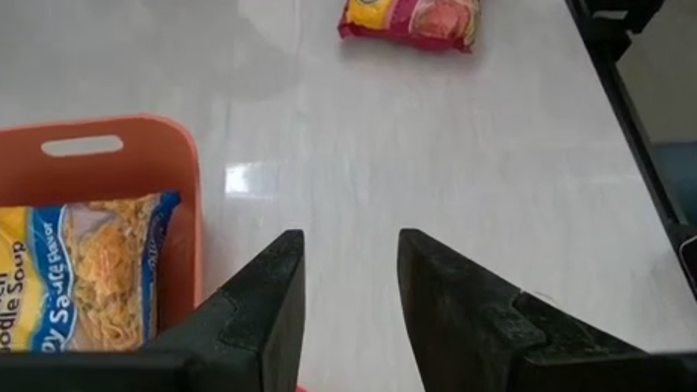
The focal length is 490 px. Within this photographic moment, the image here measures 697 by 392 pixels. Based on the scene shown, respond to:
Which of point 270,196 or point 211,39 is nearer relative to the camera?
point 270,196

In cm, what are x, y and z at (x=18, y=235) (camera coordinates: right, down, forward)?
(-17.3, 2.1, 24.2)

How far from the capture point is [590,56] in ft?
1.34

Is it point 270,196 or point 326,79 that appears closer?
point 270,196

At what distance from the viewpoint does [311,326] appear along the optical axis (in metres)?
0.29

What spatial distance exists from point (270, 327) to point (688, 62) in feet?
6.14

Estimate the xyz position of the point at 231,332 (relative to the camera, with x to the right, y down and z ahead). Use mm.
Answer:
(-15, 18, 63)

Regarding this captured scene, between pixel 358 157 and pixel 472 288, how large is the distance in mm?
275

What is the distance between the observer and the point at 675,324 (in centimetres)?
30.4

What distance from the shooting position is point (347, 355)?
28.6 centimetres

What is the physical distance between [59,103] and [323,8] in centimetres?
23.2

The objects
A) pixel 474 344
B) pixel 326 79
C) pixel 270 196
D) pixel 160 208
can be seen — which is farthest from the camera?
pixel 326 79

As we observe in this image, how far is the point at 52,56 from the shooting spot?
0.38 metres

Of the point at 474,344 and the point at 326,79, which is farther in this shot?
the point at 326,79

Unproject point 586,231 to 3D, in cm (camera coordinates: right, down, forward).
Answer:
(15.3, 2.3, 33.0)

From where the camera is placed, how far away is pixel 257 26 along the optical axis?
408 millimetres

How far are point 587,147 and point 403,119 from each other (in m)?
0.13

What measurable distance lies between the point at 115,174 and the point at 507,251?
25.1 centimetres

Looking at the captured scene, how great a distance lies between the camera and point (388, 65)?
393 mm

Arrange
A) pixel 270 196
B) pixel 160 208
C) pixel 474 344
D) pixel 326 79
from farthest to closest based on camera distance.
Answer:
pixel 326 79
pixel 270 196
pixel 160 208
pixel 474 344

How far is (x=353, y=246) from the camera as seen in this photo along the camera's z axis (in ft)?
1.04

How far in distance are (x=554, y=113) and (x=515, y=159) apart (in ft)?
0.18

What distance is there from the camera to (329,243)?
0.32m
